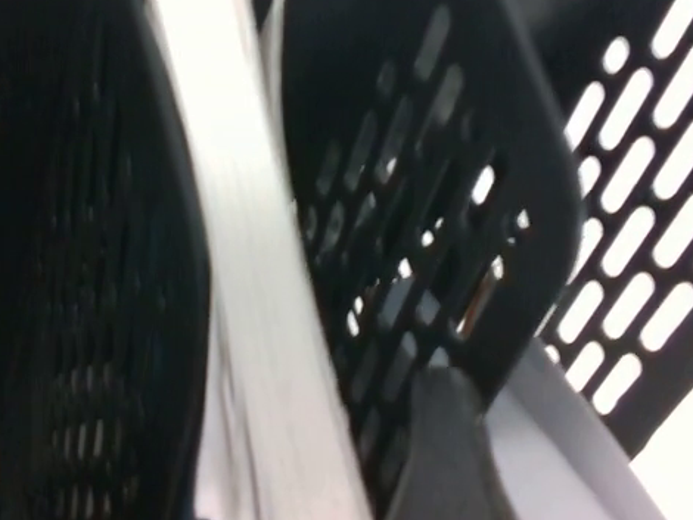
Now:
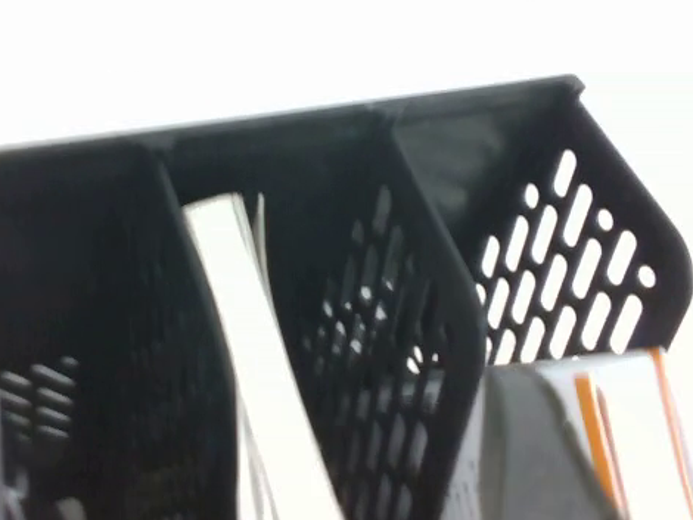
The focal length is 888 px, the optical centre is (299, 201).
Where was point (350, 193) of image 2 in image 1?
[383, 17]
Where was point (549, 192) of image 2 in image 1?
[645, 50]
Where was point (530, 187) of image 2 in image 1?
[616, 43]
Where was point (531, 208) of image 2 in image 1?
[612, 72]
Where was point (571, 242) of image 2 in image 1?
[666, 120]
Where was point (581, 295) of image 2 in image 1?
[667, 194]
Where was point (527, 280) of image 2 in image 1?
[587, 170]
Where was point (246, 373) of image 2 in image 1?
[229, 260]
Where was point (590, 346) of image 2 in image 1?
[666, 264]
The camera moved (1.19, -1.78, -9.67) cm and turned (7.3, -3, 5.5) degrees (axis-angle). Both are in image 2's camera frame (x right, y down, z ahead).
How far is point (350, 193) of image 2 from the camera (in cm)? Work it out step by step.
Same point in image 1: (383, 17)
Lens distortion: small
With the camera's turn undone = (383, 17) rotated by (-7.3, 3, -5.5) degrees = (416, 122)
Shift in y = 122 - 193 = -71 px
Pixels from centre = 122 - 201 = -79 px
Depth = (focal length * move down - pixels from centre * move ahead) / shift = (888 * (-1.78) - (-79) * (-9.67)) / (-71) = (-1580.64 - 763.93) / (-71) = -2344.57 / (-71) = 33.0 cm
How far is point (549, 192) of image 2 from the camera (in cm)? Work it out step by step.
Same point in image 1: (645, 50)
Lens distortion: small
With the camera's turn undone = (645, 50) rotated by (-7.3, 3, -5.5) degrees = (683, 128)
Shift in x = 683 - 549 = 134 px
Pixels from centre = 683 - 299 = 384 px
Depth = (focal length * move right - pixels from centre * move ahead) / shift = (888 * 1.19 - 384 * (-9.67)) / 134 = (1056.72 - (-3713.28)) / 134 = 4770 / 134 = 35.6 cm
